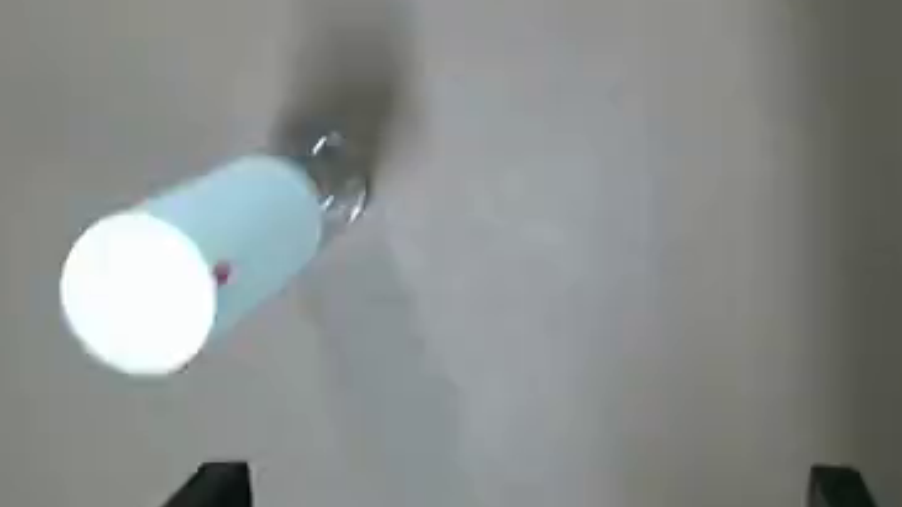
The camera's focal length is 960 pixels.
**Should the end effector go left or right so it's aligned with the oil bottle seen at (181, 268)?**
Left for the oil bottle seen at (181, 268).

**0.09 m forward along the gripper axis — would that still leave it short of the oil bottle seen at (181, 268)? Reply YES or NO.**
YES

